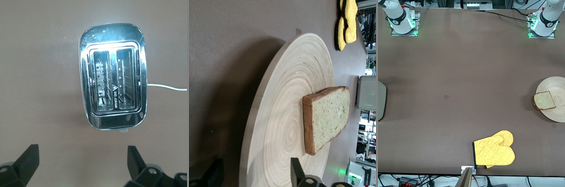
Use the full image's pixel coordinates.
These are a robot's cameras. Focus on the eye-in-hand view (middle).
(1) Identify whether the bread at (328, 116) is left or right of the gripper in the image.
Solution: Right, judging by the image.
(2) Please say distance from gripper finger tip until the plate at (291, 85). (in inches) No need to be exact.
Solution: Looks like 5 inches.
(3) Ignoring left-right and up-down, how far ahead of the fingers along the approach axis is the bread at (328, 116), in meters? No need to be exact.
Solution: 0.16 meters from the fingertips.
